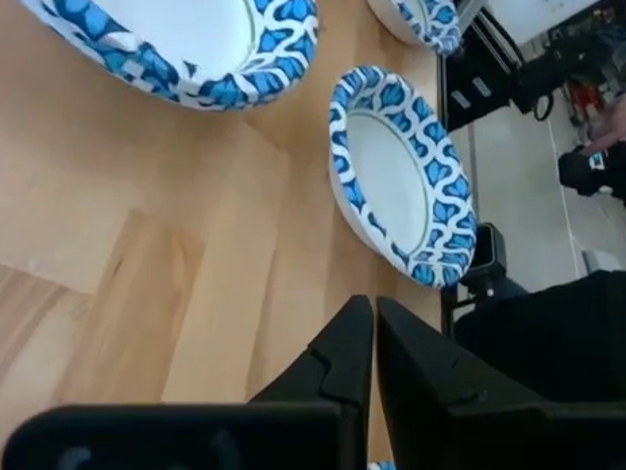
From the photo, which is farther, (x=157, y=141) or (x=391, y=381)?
(x=157, y=141)

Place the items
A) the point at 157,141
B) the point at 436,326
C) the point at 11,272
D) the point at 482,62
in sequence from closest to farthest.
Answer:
the point at 11,272 → the point at 157,141 → the point at 436,326 → the point at 482,62

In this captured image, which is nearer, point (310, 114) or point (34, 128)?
point (34, 128)

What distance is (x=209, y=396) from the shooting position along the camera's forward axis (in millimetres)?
220

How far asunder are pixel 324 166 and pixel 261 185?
6.9cm

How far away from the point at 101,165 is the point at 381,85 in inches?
9.00

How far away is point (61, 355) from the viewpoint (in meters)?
0.182

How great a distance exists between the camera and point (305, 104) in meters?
0.341

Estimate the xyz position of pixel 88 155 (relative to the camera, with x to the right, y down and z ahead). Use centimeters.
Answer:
(-10.7, -3.8, 21.3)

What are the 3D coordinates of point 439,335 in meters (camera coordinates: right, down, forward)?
(0.024, 0.019, 0.080)

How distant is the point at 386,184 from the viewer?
38.1cm

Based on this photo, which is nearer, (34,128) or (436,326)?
(34,128)

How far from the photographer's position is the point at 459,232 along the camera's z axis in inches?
14.96

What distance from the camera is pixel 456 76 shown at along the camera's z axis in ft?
2.389

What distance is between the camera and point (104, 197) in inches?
8.36

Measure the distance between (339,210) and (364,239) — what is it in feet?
0.125

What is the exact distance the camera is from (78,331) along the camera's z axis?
0.618 feet

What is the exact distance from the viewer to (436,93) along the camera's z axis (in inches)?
20.79

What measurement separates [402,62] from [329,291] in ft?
1.012

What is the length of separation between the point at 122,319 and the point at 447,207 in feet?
0.969

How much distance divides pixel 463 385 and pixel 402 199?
0.341 m

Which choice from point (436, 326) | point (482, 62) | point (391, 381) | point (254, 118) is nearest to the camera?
point (391, 381)

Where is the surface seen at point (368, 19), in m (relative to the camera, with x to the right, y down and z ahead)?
(0.059, -0.226, 0.456)
